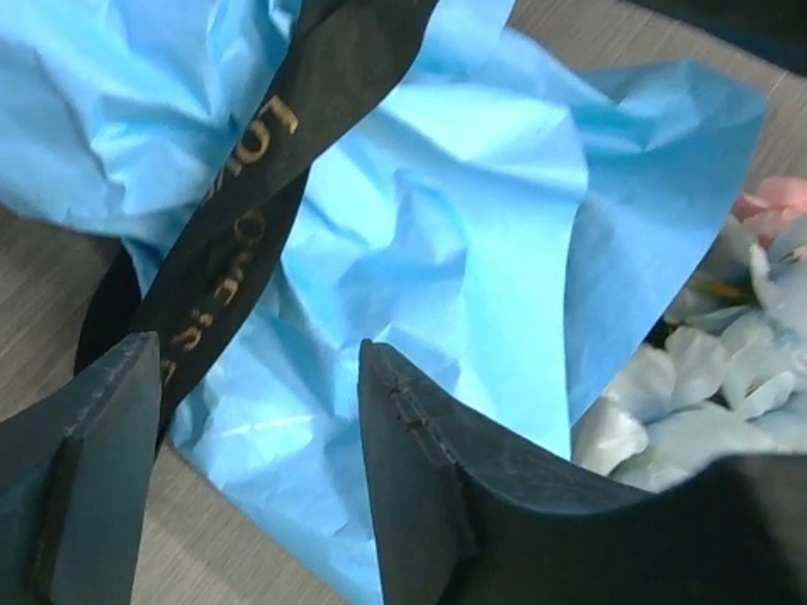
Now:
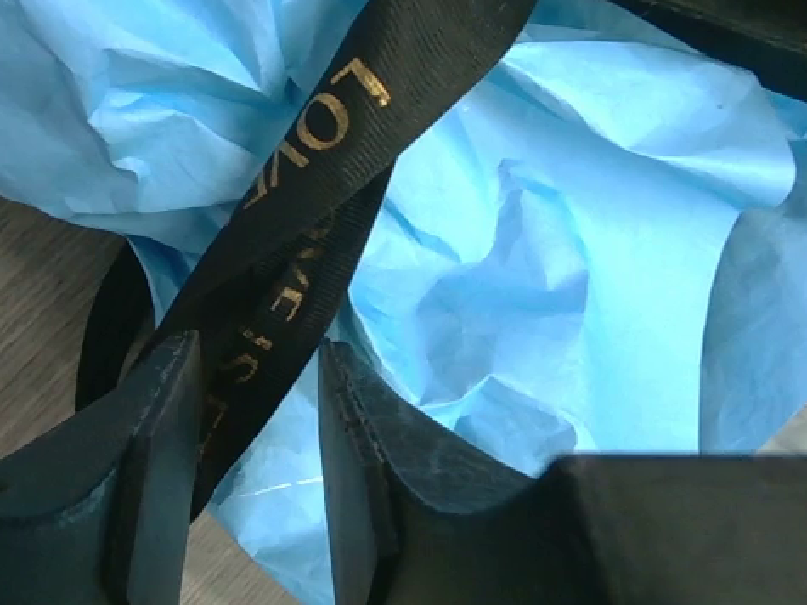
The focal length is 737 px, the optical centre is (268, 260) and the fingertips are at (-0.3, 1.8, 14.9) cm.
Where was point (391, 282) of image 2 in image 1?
[318, 264]
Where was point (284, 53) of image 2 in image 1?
[227, 94]
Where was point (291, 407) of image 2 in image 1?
[243, 367]
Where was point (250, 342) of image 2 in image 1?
[196, 320]
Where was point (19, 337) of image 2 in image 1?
[26, 334]
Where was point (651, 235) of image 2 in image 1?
[515, 221]
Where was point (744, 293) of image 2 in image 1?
[593, 261]
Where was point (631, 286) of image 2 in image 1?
[501, 259]
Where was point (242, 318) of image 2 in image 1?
[192, 302]
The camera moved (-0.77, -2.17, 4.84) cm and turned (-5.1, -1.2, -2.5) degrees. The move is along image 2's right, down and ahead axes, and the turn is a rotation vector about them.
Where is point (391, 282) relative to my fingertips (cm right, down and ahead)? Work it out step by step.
In image 1: (318, 264)
Lens distortion: small
With the camera's turn undone = (318, 264) rotated by (5.1, 1.2, 2.5) degrees = (335, 201)
Shift in y = 201 - 282 = -81 px
Pixels from centre = 201 - 260 = -59 px
Depth = (focal length * move down - pixels from centre * move ahead) / shift = (737 * (-2.17) - (-59) * 4.84) / (-81) = (-1599.29 - (-285.56)) / (-81) = -1313.73 / (-81) = 16.2 cm
Right of the camera = (x - centre x) * depth / focal length = (391 - 268) * 16.2 / 737 = 2.7 cm
Down from the camera = (y - centre y) * depth / focal length = (282 - 260) * 16.2 / 737 = 0.5 cm
Offset = (right, down, depth) - fingertips = (2.7, 0.5, 16.2) - (-0.3, 1.8, 14.9) = (3.0, -1.3, 1.3) cm
Between the fingers? no
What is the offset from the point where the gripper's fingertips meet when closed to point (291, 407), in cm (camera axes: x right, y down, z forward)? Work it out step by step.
In image 1: (243, 367)
Lens distortion: small
With the camera's turn undone = (243, 367) rotated by (5.1, 1.2, 2.5) degrees = (255, 300)
Shift in y = 300 - 407 = -107 px
Pixels from centre = 300 - 260 = 40 px
Depth = (focal length * move down - pixels from centre * move ahead) / shift = (737 * (-2.17) - 40 * 4.84) / (-107) = (-1599.29 - 193.6) / (-107) = -1792.89 / (-107) = 16.8 cm
Right of the camera = (x - centre x) * depth / focal length = (291 - 268) * 16.8 / 737 = 0.5 cm
Down from the camera = (y - centre y) * depth / focal length = (407 - 260) * 16.8 / 737 = 3.4 cm
Offset = (right, down, depth) - fingertips = (0.5, 3.4, 16.8) - (-0.3, 1.8, 14.9) = (0.8, 1.6, 1.9) cm
Between the fingers? no
